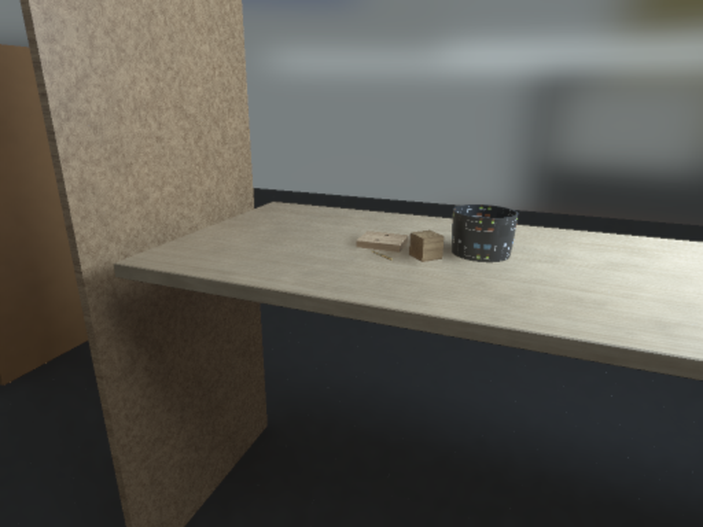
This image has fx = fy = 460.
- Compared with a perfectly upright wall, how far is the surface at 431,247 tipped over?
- 0 deg
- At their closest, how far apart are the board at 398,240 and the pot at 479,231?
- 0.10 m
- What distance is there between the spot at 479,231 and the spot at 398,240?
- 0.17 m
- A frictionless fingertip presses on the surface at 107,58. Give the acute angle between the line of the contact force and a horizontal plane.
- 0 deg
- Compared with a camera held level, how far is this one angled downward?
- 20 deg
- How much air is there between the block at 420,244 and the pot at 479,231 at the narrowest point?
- 0.03 m
